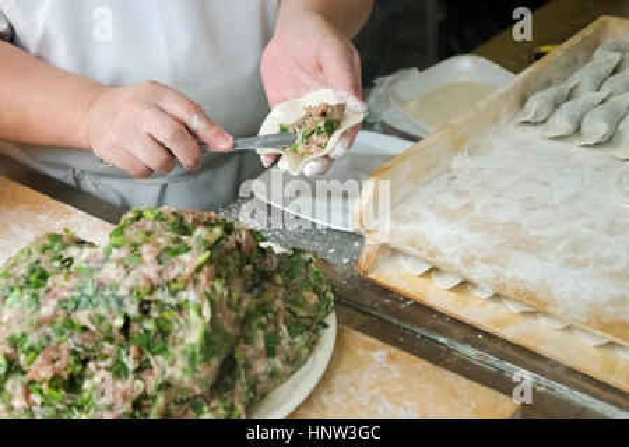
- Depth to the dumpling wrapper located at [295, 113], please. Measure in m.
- 1.075 metres
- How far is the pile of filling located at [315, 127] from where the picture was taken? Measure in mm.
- 1018 millimetres
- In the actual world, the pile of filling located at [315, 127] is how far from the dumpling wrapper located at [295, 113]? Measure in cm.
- 6.2 centimetres
